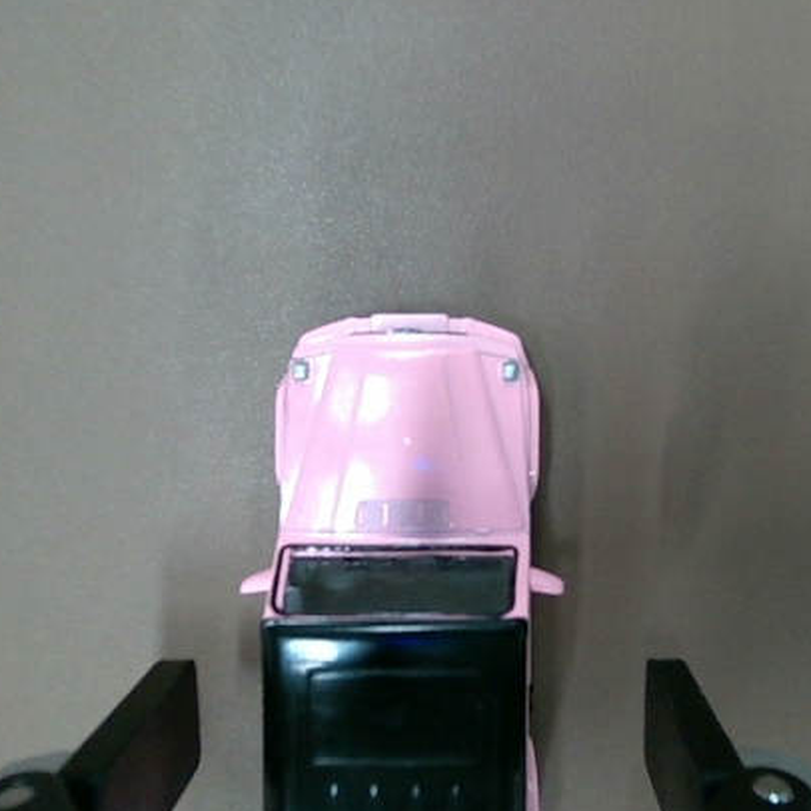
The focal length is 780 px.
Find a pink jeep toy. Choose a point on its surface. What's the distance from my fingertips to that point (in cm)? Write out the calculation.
Where the fingertips would meet: pixel (423, 675), depth ≈ 16.4 cm
Pink jeep toy: pixel (400, 584), depth ≈ 13.3 cm
Ahead = object depth − fingertip depth = 13.3 − 16.4 = -3.1 cm
Right of the fingertips ≈ -0.2 cm
Down from the fingertips ≈ -2.7 cm
Total distance = √(ahead² + right² + down²) = √((-3.1)² + (-0.2)² + (-2.7)²) = 4.1 cm
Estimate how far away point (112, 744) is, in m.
0.119
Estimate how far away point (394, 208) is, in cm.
16.1
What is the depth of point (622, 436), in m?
0.163
